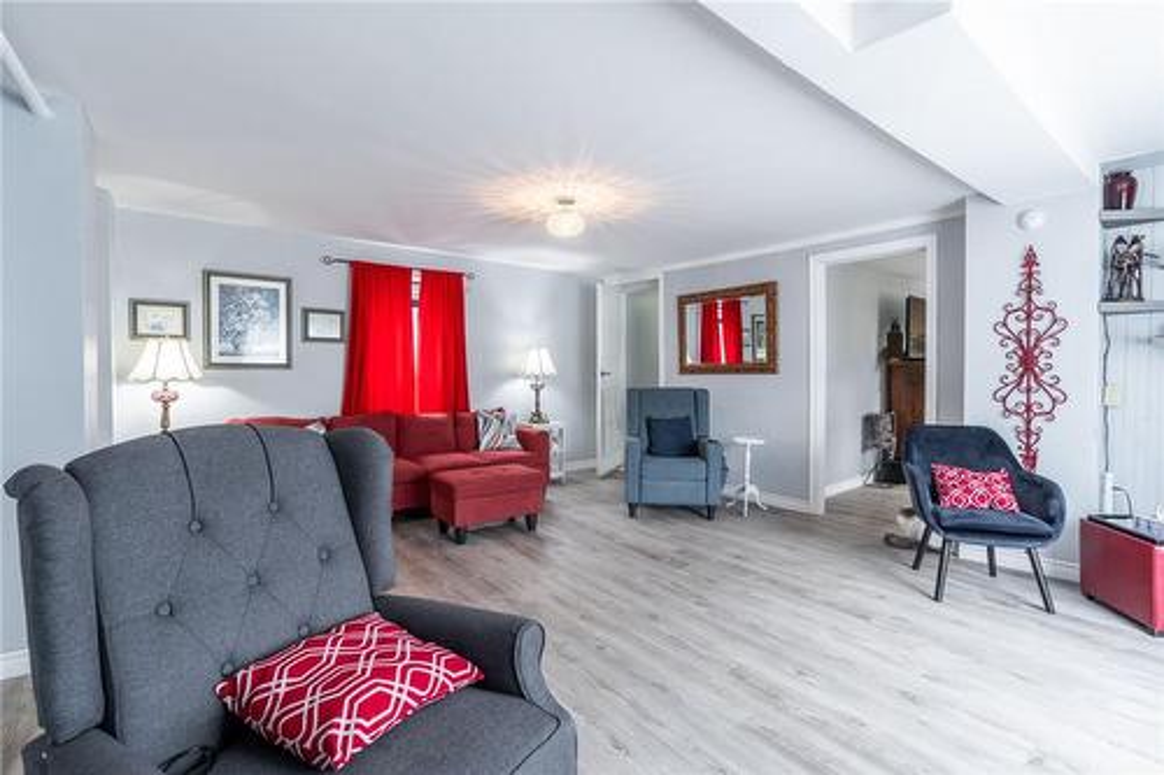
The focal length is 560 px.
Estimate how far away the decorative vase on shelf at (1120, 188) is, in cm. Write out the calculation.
Edge pixels: (1121, 170), (1121, 210)
Real size ≈ 21.0 cm
Size in pixels = 210 - 170 = 40 px
Distance from the camera = focal length × real size / size in pixels = 560 × 21.0 / 40 = 294.0 cm
